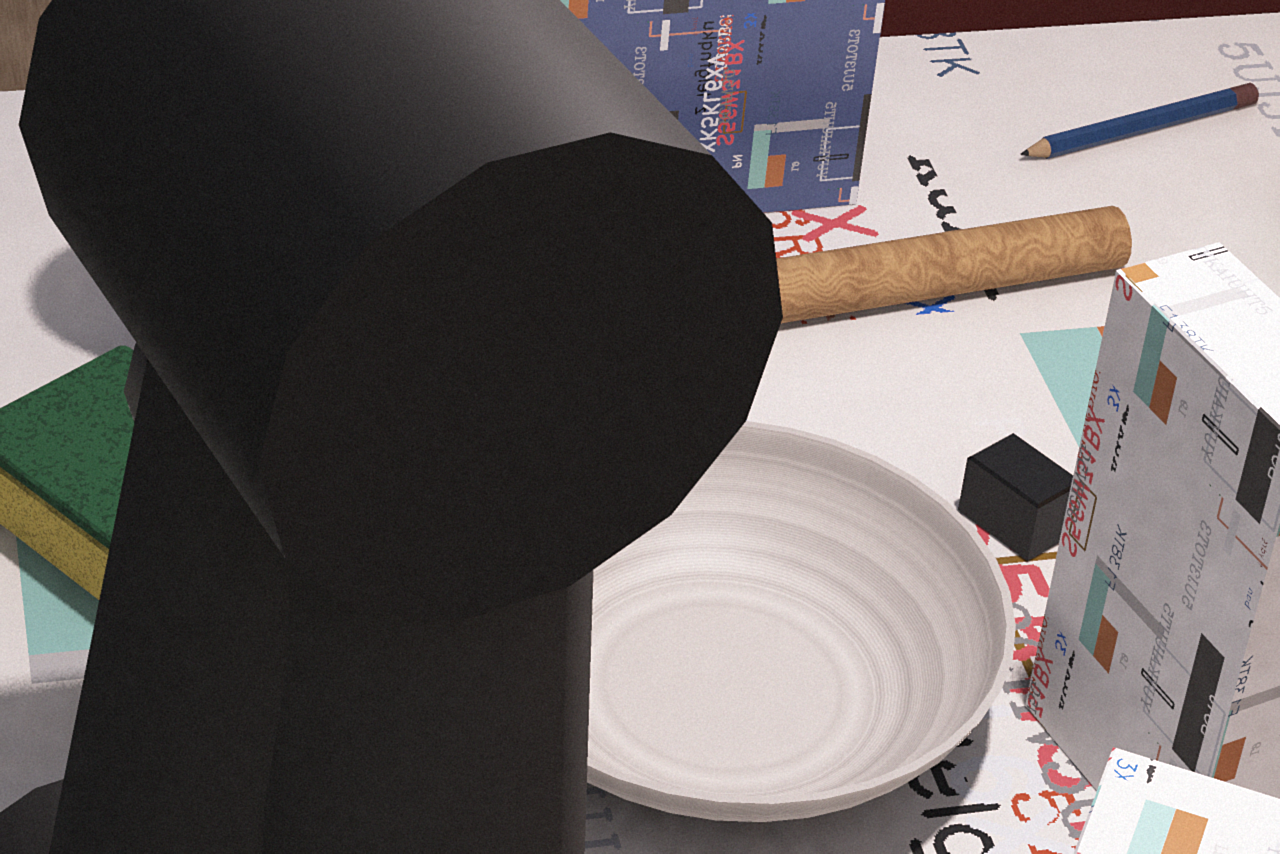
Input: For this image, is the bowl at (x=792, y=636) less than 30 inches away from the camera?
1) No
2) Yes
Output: 1
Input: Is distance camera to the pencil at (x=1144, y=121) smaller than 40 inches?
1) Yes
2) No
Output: 2
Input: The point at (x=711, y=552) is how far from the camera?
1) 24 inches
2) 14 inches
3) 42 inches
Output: 3
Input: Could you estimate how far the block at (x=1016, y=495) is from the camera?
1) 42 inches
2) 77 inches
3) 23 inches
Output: 1
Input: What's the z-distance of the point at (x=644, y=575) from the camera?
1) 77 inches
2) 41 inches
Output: 2
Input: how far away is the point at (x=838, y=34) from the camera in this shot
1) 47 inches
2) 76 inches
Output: 1
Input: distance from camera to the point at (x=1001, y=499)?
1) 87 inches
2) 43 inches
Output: 2
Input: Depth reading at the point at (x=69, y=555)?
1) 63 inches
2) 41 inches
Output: 2
